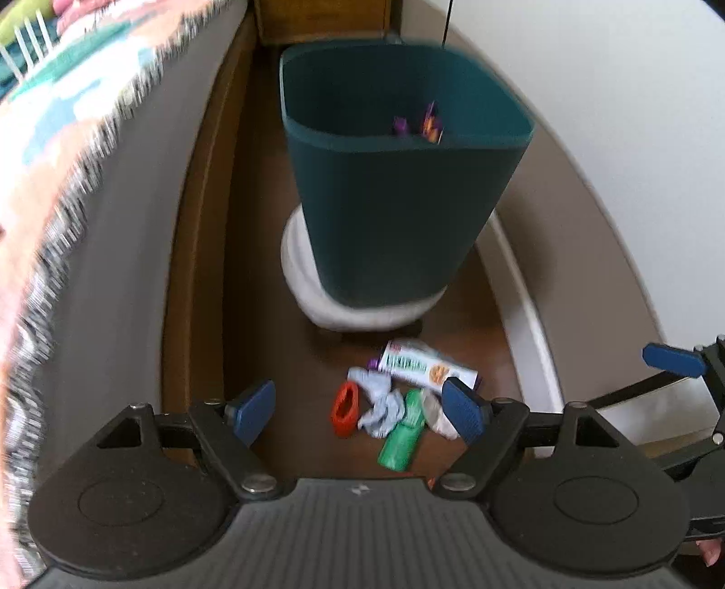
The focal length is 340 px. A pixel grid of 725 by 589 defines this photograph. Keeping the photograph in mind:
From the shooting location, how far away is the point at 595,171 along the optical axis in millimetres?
337

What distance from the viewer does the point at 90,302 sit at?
0.195 meters

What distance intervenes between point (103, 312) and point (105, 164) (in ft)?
0.419

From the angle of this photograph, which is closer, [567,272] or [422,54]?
[422,54]

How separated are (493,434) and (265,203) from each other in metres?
0.771

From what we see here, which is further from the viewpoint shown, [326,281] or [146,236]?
[326,281]

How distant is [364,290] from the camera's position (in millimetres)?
420

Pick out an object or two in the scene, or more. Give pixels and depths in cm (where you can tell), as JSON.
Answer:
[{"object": "green wrapper", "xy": [401, 437], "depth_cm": 52.6}, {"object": "white round stool", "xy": [316, 298], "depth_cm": 46.9}, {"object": "dark teal bin", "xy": [399, 181], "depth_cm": 24.6}, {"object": "patterned fringed blanket", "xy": [68, 135]}, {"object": "white box", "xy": [426, 367], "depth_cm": 56.9}]

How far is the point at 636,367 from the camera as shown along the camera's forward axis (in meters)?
0.303

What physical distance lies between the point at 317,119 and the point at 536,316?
0.466m

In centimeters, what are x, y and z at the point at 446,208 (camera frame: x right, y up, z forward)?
(7.8, 8.2, 28.8)

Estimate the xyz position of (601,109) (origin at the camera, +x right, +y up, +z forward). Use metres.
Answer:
(0.303, 0.238, 0.291)

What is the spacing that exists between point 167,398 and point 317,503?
32.1 cm

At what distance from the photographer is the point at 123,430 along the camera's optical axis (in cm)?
6.9

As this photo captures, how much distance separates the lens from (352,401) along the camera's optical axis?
21.41 inches

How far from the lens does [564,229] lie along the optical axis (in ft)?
1.406

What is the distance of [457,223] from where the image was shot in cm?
31.7

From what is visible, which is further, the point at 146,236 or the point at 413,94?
the point at 413,94
